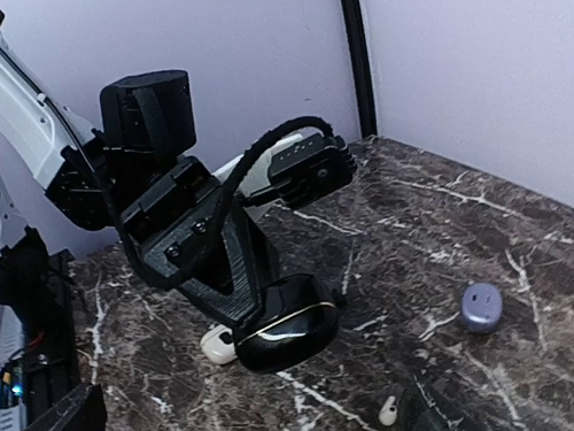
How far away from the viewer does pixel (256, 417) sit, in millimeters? Around 333mm.
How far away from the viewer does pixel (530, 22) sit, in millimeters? Around 474mm.
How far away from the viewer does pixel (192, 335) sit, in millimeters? Around 439mm.
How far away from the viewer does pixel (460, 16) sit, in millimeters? Around 583mm.
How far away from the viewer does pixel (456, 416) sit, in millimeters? Around 75mm.
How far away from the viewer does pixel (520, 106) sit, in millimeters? Around 560mm.
